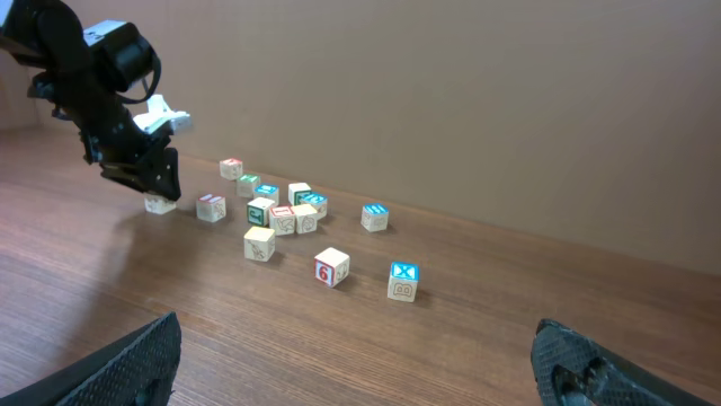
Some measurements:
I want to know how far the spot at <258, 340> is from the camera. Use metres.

About 0.336 meters

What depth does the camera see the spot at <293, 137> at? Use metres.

About 0.673 meters

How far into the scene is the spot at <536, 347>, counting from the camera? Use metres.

About 0.094 meters

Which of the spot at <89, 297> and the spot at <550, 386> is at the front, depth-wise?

The spot at <550, 386>

